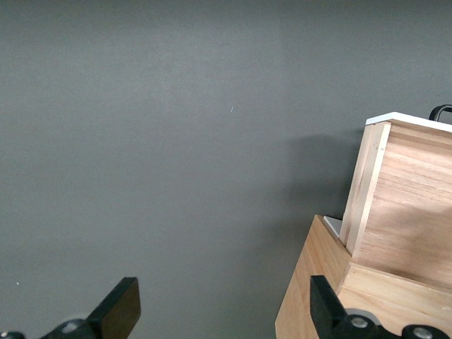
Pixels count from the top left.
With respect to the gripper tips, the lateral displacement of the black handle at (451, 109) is 29.9cm right.
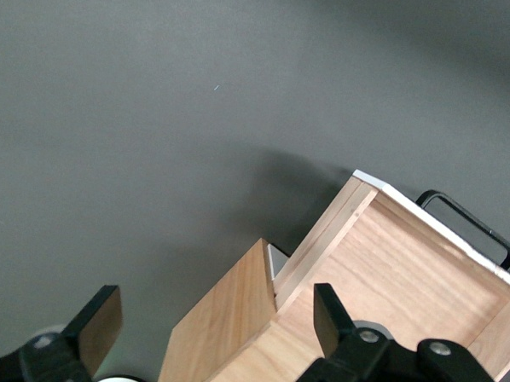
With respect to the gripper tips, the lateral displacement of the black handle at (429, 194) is 24.1cm right.
